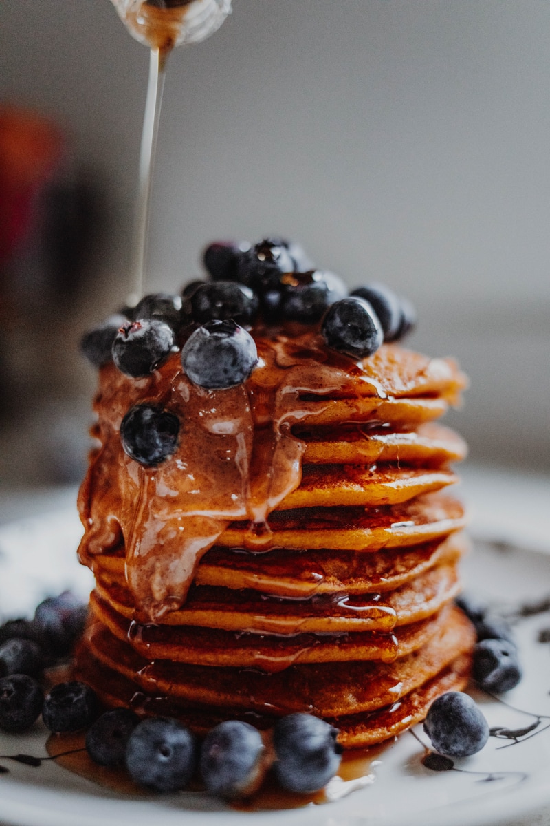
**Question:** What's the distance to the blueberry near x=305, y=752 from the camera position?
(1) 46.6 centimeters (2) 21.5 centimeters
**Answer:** 2

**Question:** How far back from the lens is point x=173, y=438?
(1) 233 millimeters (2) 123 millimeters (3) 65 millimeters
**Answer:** 1

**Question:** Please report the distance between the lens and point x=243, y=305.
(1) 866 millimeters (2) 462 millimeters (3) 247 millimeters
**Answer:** 3

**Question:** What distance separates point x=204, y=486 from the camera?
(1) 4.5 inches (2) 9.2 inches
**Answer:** 2

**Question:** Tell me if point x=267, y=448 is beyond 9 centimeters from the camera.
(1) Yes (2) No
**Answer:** 1

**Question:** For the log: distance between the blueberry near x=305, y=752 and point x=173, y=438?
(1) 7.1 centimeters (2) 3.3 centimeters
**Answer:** 1

